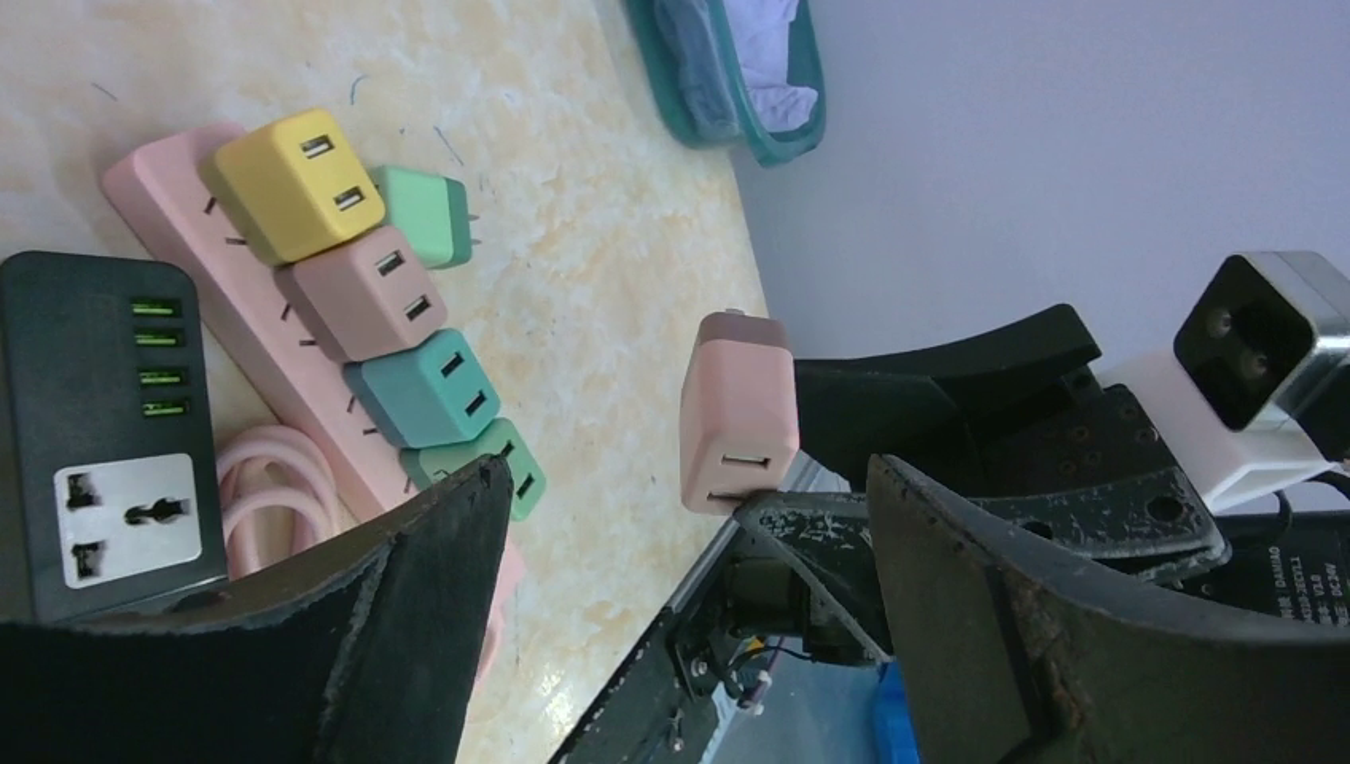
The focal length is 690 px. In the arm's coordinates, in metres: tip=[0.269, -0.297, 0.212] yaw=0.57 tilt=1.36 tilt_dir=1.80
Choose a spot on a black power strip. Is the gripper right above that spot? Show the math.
Black power strip: pixel (110, 497)
Going straight down, the gripper lands at: (259, 516)
Gap right in the picture ≈ -0.047 m
Gap up in the picture ≈ 0.001 m
Picture right, in the arm's axes = (cos(yaw), sin(yaw)) = (cos(0.57), sin(0.57)) = (0.842, 0.540)
Picture up, in the arm's axes = (-sin(yaw), cos(yaw)) = (-0.540, 0.842)
Move = gap right × picture right + gap up × picture up = -0.047 × (0.842, 0.540) + 0.001 × (-0.540, 0.842) = (-0.040, -0.025) m
New position = tip + move = (0.269, -0.297) + (-0.040, -0.025) = (0.229, -0.322) m
Distance to move = √((-0.040)² + (-0.025)²) = 0.047 m
Lined up (within 0.02 m)? 0.047 ≥ 0.02, so no
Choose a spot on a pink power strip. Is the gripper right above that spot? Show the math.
Pink power strip: pixel (166, 206)
Going straight down, the gripper lands at: (259, 516)
Gap right in the picture ≈ -0.053 m
Gap up in the picture ≈ 0.093 m
Picture right, in the arm's axes = (cos(yaw), sin(yaw)) = (cos(0.57), sin(0.57)) = (0.842, 0.540)
Picture up, in the arm's axes = (-sin(yaw), cos(yaw)) = (-0.540, 0.842)
Move = gap right × picture right + gap up × picture up = -0.053 × (0.842, 0.540) + 0.093 × (-0.540, 0.842) = (-0.095, 0.050) m
New position = tip + move = (0.269, -0.297) + (-0.095, 0.050) = (0.174, -0.247) m
Distance to move = √((-0.095)² + 0.050²) = 0.107 m
Lined up (within 0.02 m)? 0.107 ≥ 0.02, so no
